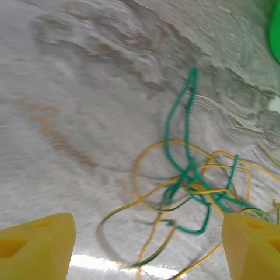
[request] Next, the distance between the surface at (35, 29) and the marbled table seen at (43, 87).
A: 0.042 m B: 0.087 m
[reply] A: 0.042 m
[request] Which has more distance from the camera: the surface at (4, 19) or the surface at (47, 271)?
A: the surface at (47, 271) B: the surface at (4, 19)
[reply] B: the surface at (4, 19)
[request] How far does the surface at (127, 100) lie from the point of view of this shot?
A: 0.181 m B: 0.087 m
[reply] A: 0.181 m
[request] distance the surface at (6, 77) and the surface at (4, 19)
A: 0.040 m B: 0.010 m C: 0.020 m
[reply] A: 0.040 m
